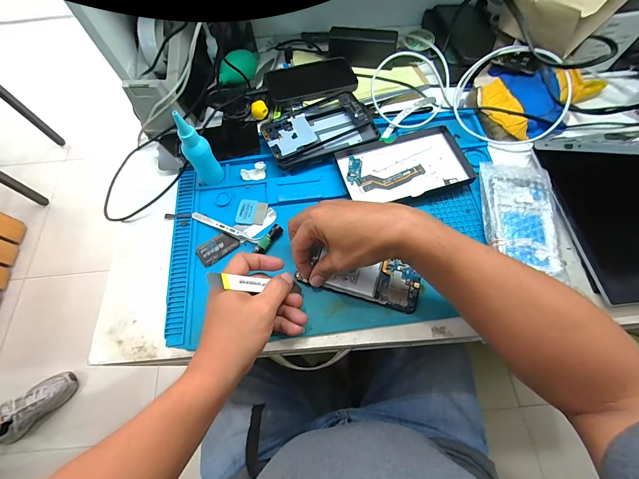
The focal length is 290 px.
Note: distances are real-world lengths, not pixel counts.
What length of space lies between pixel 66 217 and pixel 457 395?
5.811ft

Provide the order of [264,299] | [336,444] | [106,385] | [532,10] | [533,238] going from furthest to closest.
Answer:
[106,385]
[532,10]
[533,238]
[336,444]
[264,299]

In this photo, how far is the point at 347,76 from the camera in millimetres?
542

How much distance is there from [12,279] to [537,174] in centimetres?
175.7

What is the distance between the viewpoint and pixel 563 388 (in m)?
0.25

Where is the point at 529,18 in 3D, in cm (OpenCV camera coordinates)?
(31.8, -33.5, 43.6)

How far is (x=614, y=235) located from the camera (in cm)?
70.8

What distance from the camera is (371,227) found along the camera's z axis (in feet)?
0.91

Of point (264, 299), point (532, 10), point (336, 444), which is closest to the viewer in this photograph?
point (264, 299)

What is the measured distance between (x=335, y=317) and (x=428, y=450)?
0.19m

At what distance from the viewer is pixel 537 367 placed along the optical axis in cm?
25.2

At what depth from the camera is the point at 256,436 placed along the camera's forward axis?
441 millimetres

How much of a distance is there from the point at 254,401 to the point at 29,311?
4.164ft

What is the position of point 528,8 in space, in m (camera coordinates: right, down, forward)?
(0.313, -0.347, 0.432)

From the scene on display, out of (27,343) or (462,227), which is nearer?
(462,227)

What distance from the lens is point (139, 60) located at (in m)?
0.45

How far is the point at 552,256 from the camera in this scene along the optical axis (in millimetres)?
353

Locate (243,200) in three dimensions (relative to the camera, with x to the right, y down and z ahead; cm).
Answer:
(-11.2, -5.7, 42.4)

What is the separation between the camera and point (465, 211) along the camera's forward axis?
0.41 m

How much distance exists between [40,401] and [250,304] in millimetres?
1165

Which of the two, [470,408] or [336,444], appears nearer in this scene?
[336,444]

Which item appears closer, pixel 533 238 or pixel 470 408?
pixel 533 238

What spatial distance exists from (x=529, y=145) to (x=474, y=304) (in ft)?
1.10
